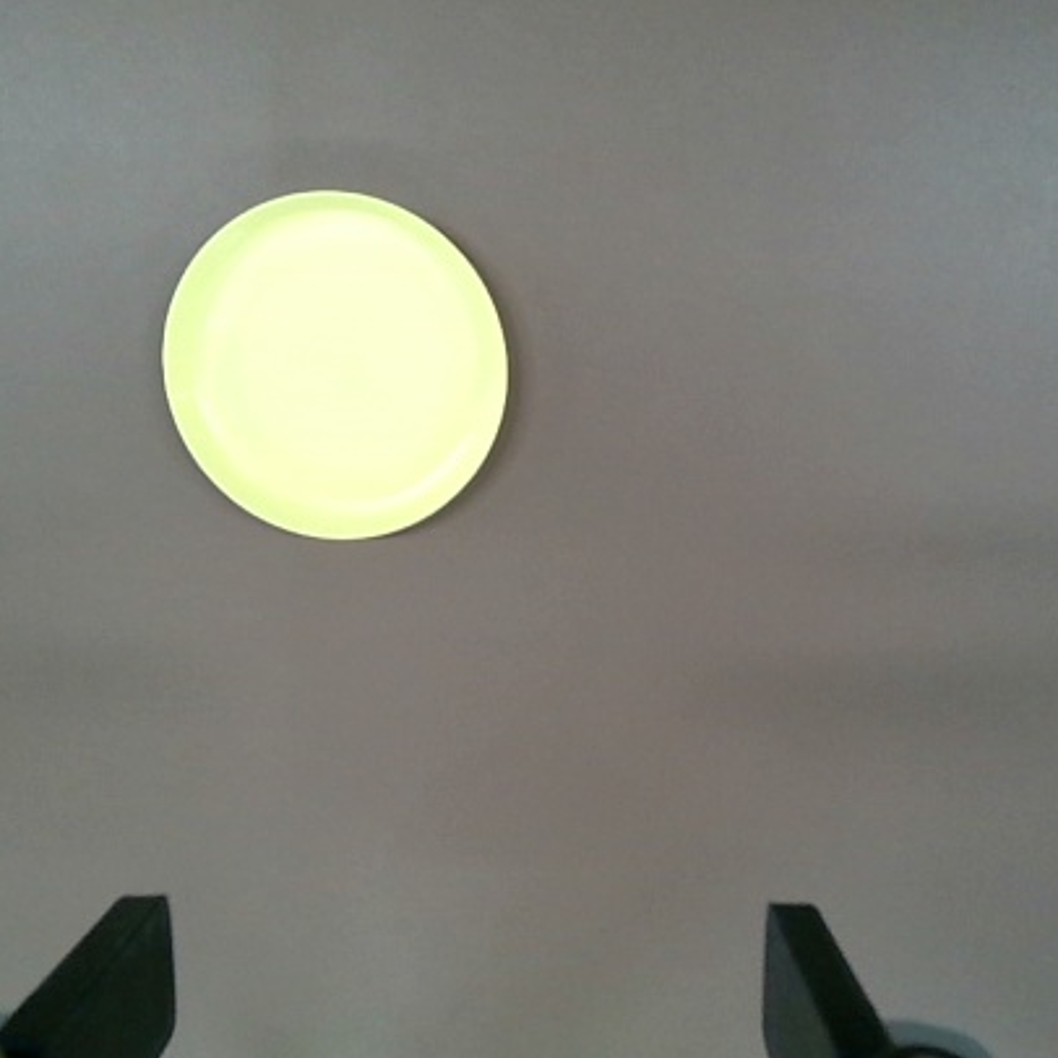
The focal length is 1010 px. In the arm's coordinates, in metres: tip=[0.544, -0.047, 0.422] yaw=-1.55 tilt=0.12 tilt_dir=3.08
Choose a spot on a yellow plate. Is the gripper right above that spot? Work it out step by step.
Yellow plate: pixel (334, 342)
Spot straight below the gripper: (526, 492)
Error right in the image: about -0.103 m
Error up in the image: about 0.086 m
Image right, in the arm's axes = (cos(yaw), sin(yaw)) = (cos(-1.55), sin(-1.55)) = (0.021, -1.000)
Image up, in the arm's axes = (-sin(yaw), cos(yaw)) = (1.000, 0.021)
Move = error right * image right + error up * image up = -0.103 * (0.021, -1.000) + 0.086 * (1.000, 0.021) = (0.084, 0.105) m
New position = tip + move = (0.544, -0.047) + (0.084, 0.105) = (0.628, 0.058) m
Distance to move = sqrt(0.084^2 + 0.105^2) = 0.134 m
Lined up (within 0.02 m)? 0.134 >= 0.02, so no
